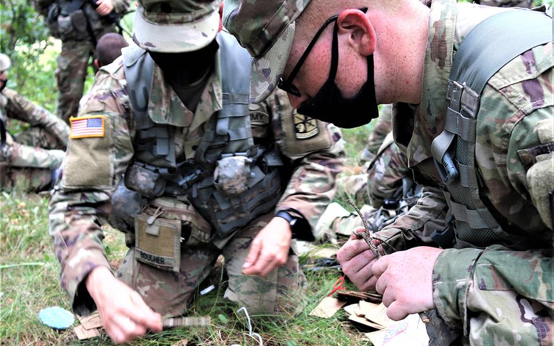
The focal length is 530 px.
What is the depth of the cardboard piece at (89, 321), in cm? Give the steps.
Edge pixels: (80, 323), (99, 317)
Physical span ≈ 12.0 cm
Apparent span = √((99 - 80)² + (323 - 317)²) = 20 px
Depth = focal length × physical span / apparent span = 530 × 12.0 / 20 = 318.0 cm
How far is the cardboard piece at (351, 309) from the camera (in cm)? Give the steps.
Edge pixels: (344, 309), (359, 307)
Physical span ≈ 9.2 cm
Apparent span = √((359 - 344)² + (309 - 307)²) = 15 px
Depth = focal length × physical span / apparent span = 530 × 9.2 / 15 = 325.1 cm
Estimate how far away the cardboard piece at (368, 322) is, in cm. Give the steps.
Edge pixels: (348, 315), (383, 329)
Physical span ≈ 20.5 cm
Apparent span = √((383 - 348)² + (329 - 315)²) = 38 px
Depth = focal length × physical span / apparent span = 530 × 20.5 / 38 = 285.9 cm
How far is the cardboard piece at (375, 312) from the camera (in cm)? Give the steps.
Edge pixels: (360, 301), (394, 322)
Physical span ≈ 22.5 cm
Apparent span = √((394 - 360)² + (322 - 301)²) = 40 px
Depth = focal length × physical span / apparent span = 530 × 22.5 / 40 = 298.1 cm
